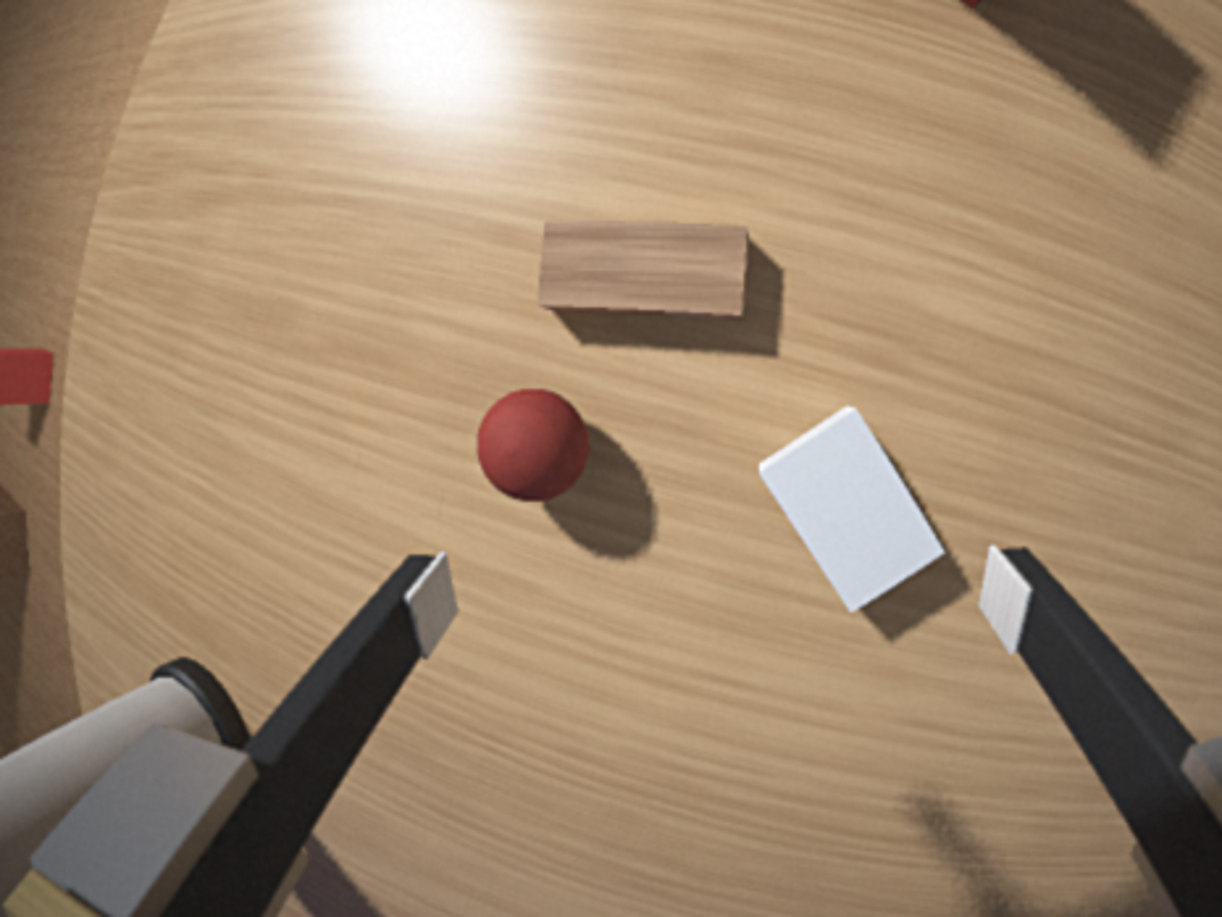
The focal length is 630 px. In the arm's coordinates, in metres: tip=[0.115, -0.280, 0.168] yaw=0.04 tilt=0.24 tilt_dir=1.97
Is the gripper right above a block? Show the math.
Block: pixel (850, 508)
Going straight down, the gripper lands at: (748, 469)
Gap right in the image ~ 0.037 m
Gap up in the image ~ -0.010 m
Image right, in the arm's axes = (cos(yaw), sin(yaw)) = (cos(0.04), sin(0.04)) = (0.999, 0.040)
Image up, in the arm's axes = (-sin(yaw), cos(yaw)) = (-0.040, 0.999)
Move = gap right * image right + gap up * image up = 0.037 * (0.999, 0.040) + (-0.010) * (-0.040, 0.999) = (0.037, -0.009) m
Target = tip + move = (0.115, -0.280) + (0.037, -0.009) = (0.152, -0.289) m
Distance to move = sqrt(0.037**2 + (-0.009)**2) = 0.038 m
Lined up (within 0.02 m)? 0.038 >= 0.02, so no
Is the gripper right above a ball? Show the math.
Ball: pixel (532, 445)
Going straight down, the gripper lands at: (748, 469)
Gap right in the image ~ -0.072 m
Gap up in the image ~ 0.014 m
Image right, in the arm's axes = (cos(yaw), sin(yaw)) = (cos(0.04), sin(0.04)) = (0.999, 0.040)
Image up, in the arm's axes = (-sin(yaw), cos(yaw)) = (-0.040, 0.999)
Move = gap right * image right + gap up * image up = -0.072 * (0.999, 0.040) + 0.014 * (-0.040, 0.999) = (-0.072, 0.011) m
Target = tip + move = (0.115, -0.280) + (-0.072, 0.011) = (0.043, -0.269) m
Distance to move = sqrt((-0.072)**2 + 0.011**2) = 0.073 m
Lined up (within 0.02 m)? 0.073 >= 0.02, so no
